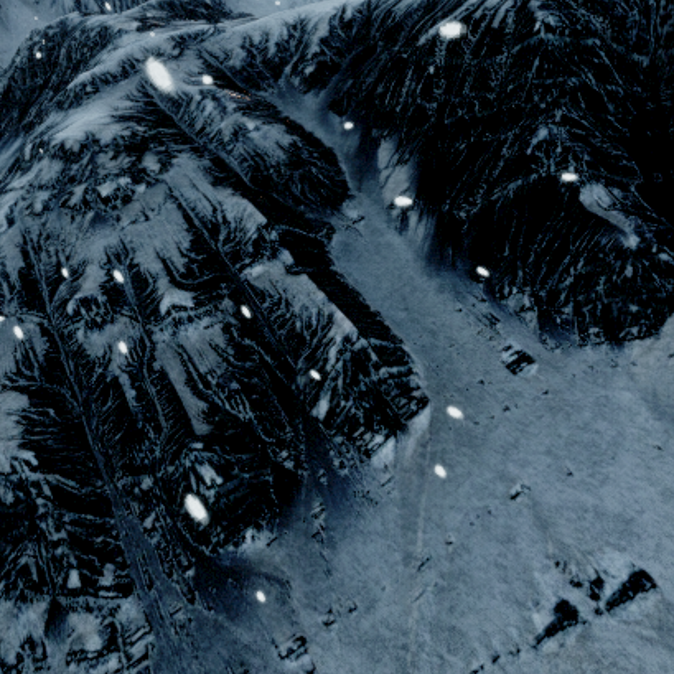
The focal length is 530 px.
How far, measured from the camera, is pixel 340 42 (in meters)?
5.18

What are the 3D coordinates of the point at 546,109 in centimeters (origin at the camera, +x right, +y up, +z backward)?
(147, 160, -350)

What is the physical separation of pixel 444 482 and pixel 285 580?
3.10ft

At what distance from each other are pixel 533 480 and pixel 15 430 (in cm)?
294

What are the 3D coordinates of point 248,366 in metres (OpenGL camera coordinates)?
(-0.56, -0.16, -3.39)

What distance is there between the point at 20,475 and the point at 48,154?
10.7 ft

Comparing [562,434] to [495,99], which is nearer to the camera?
[562,434]

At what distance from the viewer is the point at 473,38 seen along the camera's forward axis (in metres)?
3.85

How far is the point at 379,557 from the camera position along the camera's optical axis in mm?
2826

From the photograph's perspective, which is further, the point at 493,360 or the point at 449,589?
the point at 493,360

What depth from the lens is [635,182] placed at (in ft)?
10.8

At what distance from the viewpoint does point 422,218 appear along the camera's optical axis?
389 cm

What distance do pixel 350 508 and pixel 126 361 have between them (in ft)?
5.61

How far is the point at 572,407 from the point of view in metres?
2.97

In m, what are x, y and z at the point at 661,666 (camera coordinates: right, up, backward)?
(1.29, -1.28, -2.30)

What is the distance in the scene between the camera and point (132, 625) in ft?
9.22

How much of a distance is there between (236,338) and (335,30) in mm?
3910

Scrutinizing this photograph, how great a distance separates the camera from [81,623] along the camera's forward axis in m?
2.85

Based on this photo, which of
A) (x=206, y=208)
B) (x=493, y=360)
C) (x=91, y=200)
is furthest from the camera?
(x=91, y=200)

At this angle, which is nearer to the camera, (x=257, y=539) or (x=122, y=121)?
(x=257, y=539)

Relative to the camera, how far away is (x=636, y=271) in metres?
3.09

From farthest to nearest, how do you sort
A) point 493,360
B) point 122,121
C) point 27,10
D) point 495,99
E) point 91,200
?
point 27,10, point 122,121, point 91,200, point 495,99, point 493,360

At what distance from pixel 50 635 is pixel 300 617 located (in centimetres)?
126
